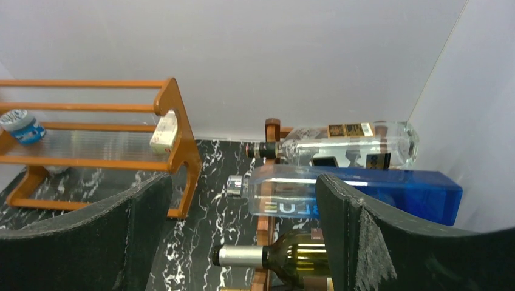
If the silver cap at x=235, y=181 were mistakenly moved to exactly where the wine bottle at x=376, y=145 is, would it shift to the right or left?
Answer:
right
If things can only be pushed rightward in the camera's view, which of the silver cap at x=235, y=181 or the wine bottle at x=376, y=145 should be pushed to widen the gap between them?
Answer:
the wine bottle
